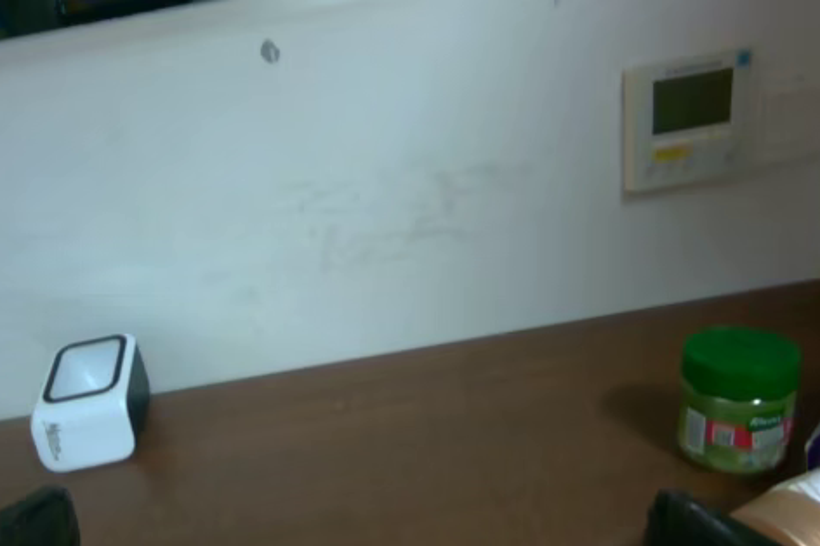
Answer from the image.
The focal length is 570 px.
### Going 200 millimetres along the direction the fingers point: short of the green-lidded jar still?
yes

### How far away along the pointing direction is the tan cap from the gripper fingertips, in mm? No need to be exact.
Looks like 112 millimetres.

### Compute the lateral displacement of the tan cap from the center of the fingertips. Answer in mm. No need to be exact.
Best guess: 186 millimetres to the right.

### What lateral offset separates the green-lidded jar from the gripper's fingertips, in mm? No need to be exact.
Around 240 millimetres to the right.

